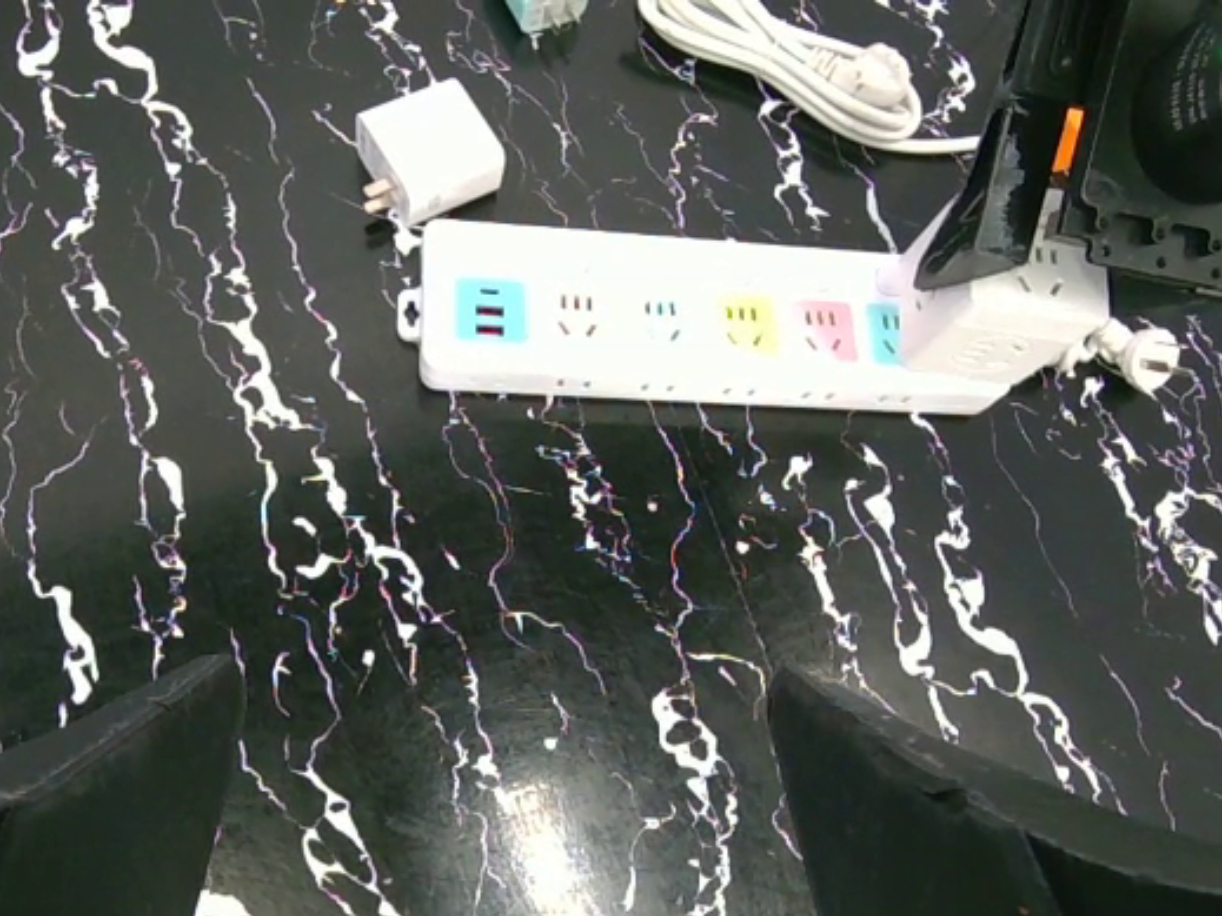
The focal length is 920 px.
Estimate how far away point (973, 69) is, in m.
0.559
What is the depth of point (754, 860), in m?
0.415
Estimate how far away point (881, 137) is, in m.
0.515
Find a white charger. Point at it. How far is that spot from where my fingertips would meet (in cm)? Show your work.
Where the fingertips would meet: at (507, 693), depth ≈ 14.9 cm
White charger: at (434, 147), depth ≈ 44.8 cm
Ahead = object depth − fingertip depth = 44.8 − 14.9 = 29.9 cm
Right of the fingertips ≈ -4.0 cm
Down from the fingertips ≈ -22.8 cm
Distance = √(ahead² + right² + down²) = √(29.9² + (-4.0)² + (-22.8)²) = 37.8 cm
